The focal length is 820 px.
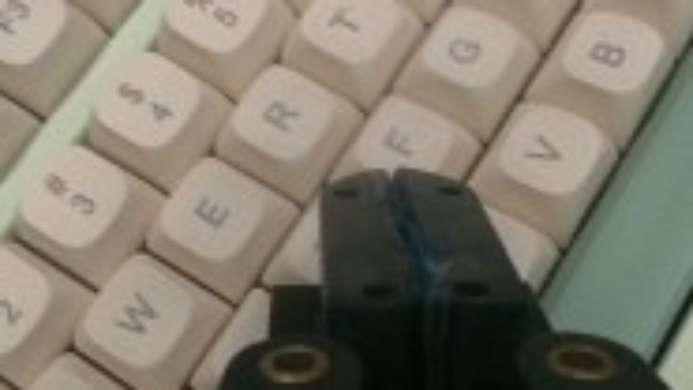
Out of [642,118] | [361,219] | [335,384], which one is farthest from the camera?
[642,118]

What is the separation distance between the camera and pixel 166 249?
12.3 centimetres

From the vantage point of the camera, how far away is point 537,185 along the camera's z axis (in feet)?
0.39

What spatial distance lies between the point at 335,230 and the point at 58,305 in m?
0.05

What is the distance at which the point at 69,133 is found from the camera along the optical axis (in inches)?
5.30

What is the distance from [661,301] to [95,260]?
82 mm

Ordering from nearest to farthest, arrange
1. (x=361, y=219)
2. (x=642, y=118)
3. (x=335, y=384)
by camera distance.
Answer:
(x=335, y=384), (x=361, y=219), (x=642, y=118)

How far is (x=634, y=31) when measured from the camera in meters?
0.13

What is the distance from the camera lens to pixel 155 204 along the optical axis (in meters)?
0.13

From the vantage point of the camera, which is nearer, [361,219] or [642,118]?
[361,219]

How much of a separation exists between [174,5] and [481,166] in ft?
0.18

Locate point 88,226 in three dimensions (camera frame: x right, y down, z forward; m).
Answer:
(-0.038, 0.005, 0.121)

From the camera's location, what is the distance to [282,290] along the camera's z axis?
0.322 ft

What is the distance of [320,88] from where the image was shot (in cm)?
12.9

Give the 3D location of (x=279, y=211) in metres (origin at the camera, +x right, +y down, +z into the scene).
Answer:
(-0.010, 0.003, 0.124)

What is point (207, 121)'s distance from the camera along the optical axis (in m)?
0.13

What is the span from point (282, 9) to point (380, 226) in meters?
0.05

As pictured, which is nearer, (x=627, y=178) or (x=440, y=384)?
(x=440, y=384)

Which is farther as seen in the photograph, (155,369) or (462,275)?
(155,369)

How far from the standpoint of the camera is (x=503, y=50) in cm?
12.9

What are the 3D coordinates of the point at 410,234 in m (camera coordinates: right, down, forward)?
(0.007, 0.005, 0.096)

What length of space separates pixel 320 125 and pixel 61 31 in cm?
4.5

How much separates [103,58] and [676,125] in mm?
92
